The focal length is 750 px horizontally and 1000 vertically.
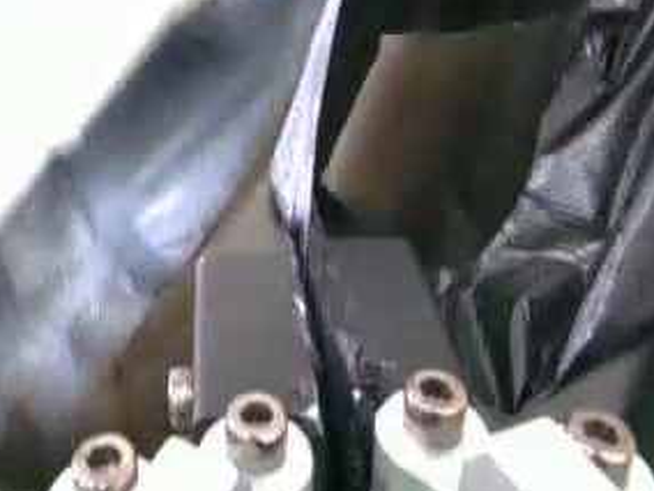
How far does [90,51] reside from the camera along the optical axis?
0.502 m

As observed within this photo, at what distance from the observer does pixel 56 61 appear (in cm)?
51.8

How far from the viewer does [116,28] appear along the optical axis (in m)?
0.485

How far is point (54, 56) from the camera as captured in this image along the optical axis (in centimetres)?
51.8
